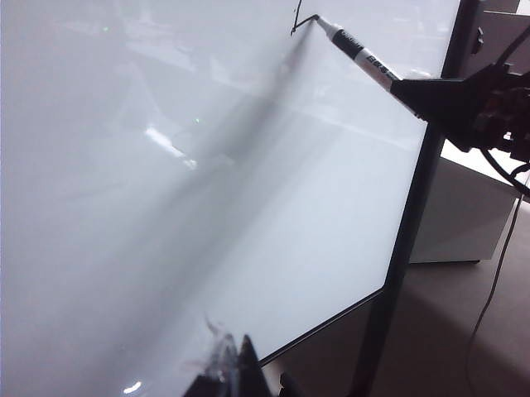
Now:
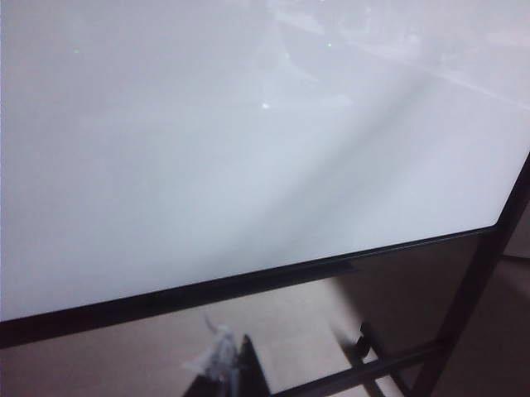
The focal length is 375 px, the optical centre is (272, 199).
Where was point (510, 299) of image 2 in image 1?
[409, 308]
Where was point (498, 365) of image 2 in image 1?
[410, 380]
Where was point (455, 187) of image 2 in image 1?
[341, 271]
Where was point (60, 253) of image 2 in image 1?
out of view
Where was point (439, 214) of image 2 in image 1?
[330, 299]
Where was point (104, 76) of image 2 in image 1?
out of view
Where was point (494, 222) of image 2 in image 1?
[382, 284]
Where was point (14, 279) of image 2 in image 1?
out of view
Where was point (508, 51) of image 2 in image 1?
[365, 147]
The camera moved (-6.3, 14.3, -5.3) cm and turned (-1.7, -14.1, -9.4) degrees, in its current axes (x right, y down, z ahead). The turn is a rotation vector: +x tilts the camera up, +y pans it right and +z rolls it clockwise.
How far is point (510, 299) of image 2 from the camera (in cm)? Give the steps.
Match in image 1: (409, 308)
Lens distortion: small
Without the rotation = (409, 308) rotated by (1.7, 14.1, 9.4) degrees = (502, 340)
Parallax in y = 340 - 299 = 41 px
Pixels from centre = 340 - 199 = 141 px
Depth = (focal length * move down - pixels from centre * move ahead) / parallax = (375 * 14.3 - 141 * (-5.3)) / 41 = (5362.5 - (-747.3)) / 41 = 6109.8 / 41 = 149.0 cm
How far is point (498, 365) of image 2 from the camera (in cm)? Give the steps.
Match in image 1: (410, 380)
Lens distortion: small
Without the rotation = (410, 380) rotated by (1.7, 14.1, 9.4) degrees = (488, 418)
Parallax in y = 418 - 365 = 53 px
Pixels from centre = 418 - 199 = 219 px
Depth = (focal length * move down - pixels from centre * move ahead) / parallax = (375 * 14.3 - 219 * (-5.3)) / 53 = (5362.5 - (-1160.7)) / 53 = 6523.2 / 53 = 123.1 cm
